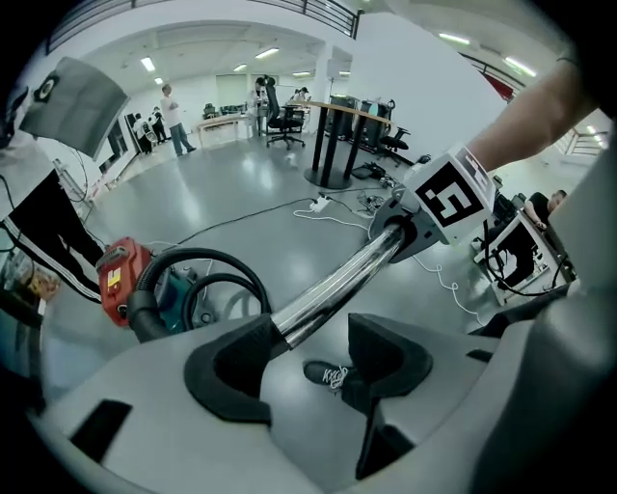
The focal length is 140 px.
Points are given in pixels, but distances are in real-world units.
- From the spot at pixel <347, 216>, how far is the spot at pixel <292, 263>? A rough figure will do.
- Approx. 0.64m.
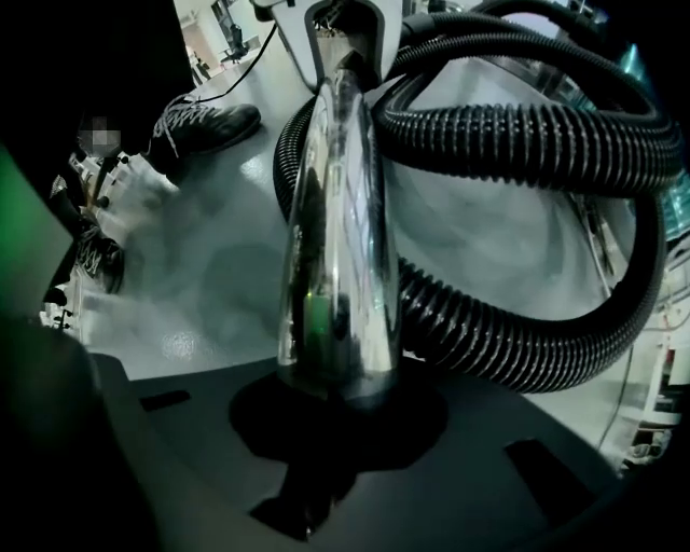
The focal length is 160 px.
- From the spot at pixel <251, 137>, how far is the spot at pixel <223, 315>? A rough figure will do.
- Approx. 0.28m.
